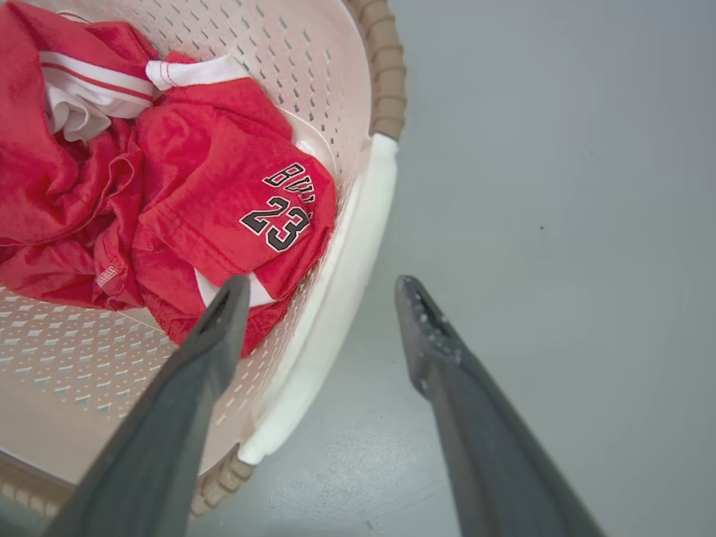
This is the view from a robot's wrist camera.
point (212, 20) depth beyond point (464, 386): 114 millimetres.
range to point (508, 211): 287 millimetres.
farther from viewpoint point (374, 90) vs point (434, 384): Point (374, 90).
